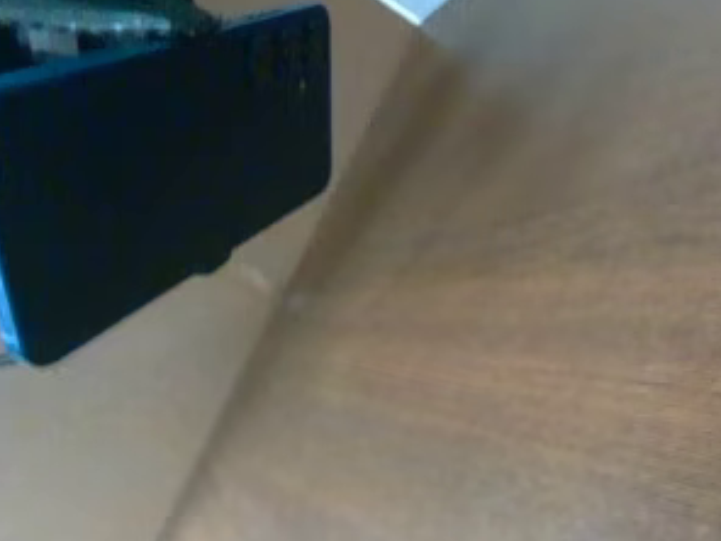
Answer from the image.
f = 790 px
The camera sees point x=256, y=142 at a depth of 29.0 centimetres.
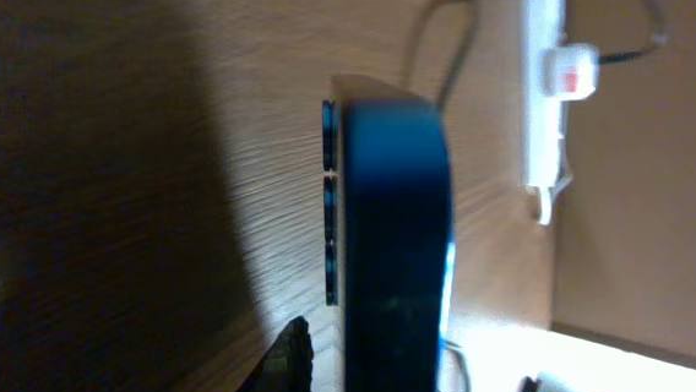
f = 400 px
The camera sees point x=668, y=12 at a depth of 67.8 centimetres.
